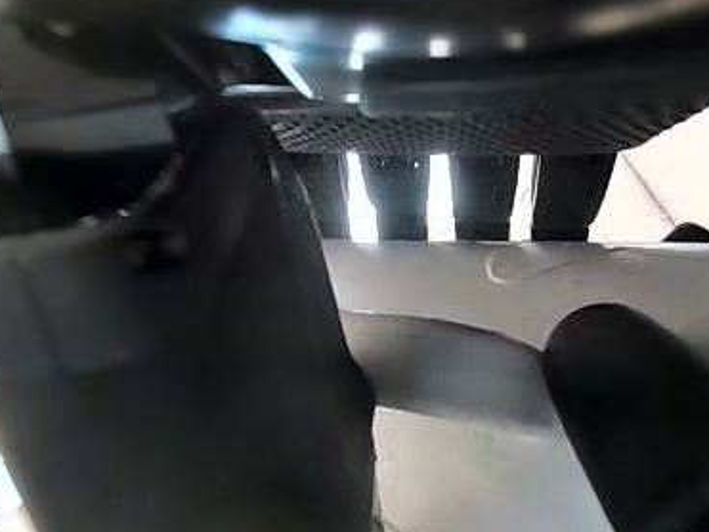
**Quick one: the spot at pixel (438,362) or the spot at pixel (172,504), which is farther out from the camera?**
the spot at pixel (438,362)

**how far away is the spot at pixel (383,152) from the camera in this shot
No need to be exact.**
~92 millimetres

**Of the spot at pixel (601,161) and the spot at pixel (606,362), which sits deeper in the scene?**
the spot at pixel (601,161)

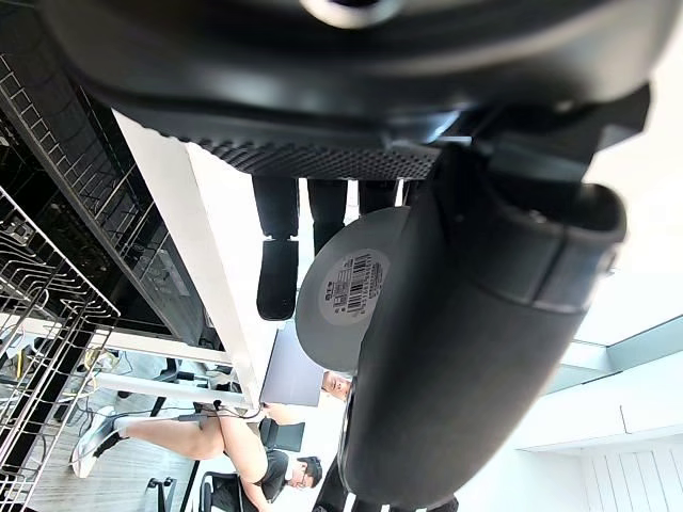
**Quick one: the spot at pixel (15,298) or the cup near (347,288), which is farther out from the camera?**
the spot at pixel (15,298)

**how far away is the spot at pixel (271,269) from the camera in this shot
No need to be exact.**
~147 millimetres

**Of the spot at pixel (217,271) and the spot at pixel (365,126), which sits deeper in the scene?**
the spot at pixel (217,271)

